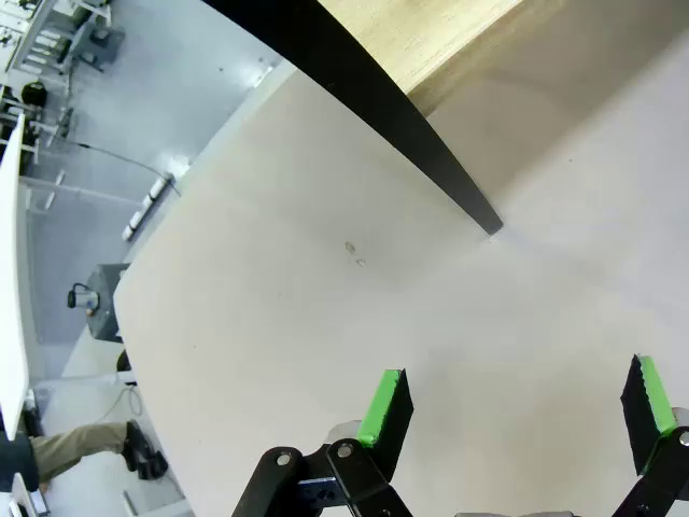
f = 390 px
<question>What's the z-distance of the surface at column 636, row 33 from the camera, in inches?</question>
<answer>11.6 inches</answer>
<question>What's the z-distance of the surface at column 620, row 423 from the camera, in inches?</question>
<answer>9.7 inches</answer>
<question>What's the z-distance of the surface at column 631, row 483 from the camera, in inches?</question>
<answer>9.2 inches</answer>
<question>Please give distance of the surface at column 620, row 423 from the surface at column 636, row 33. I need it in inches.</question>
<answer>16.6 inches</answer>
